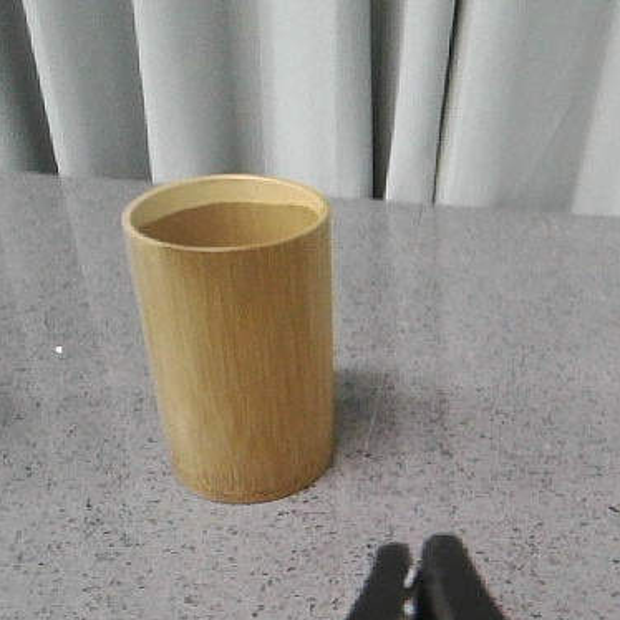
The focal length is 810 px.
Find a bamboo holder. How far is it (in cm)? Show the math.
Position in the image: (236, 360)
Endpoints: (224, 175), (237, 502)
Apparent size = √((237 − 224)² + (502 − 175)²) = 327 px
True size ≈ 14.6 cm
Distance = focal length × true size ÷ apparent size = 810 × 14.6 ÷ 327 = 36.2 cm
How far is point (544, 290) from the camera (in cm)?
56.5
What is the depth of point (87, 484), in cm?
38.2
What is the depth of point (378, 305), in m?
0.538
